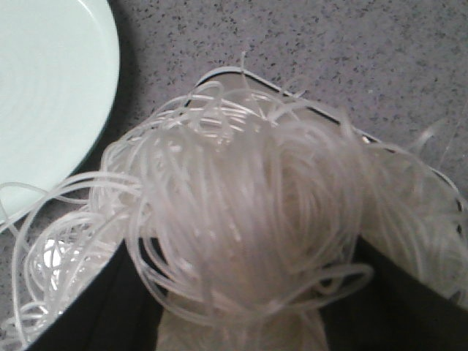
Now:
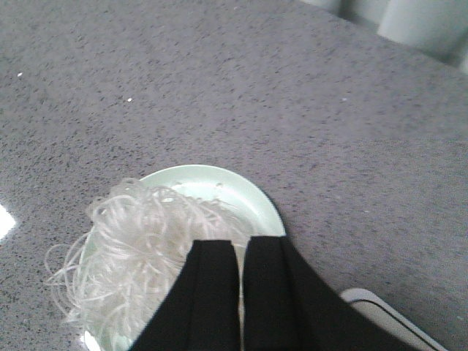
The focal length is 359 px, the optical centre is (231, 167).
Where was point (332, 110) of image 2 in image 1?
out of view
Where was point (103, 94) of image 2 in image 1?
out of view
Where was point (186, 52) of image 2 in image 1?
out of view
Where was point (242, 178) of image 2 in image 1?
out of view
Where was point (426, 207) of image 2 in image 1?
out of view
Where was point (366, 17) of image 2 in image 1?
out of view
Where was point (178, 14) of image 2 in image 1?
out of view
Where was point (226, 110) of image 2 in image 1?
out of view
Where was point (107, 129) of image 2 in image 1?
out of view
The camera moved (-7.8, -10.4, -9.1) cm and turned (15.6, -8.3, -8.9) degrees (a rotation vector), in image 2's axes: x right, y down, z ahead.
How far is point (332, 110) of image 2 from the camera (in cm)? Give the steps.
In image 1: out of view, so can't triangulate
Estimated depth: about 39.5 cm
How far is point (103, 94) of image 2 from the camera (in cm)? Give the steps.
In image 1: out of view, so can't triangulate
Estimated depth: about 43.5 cm
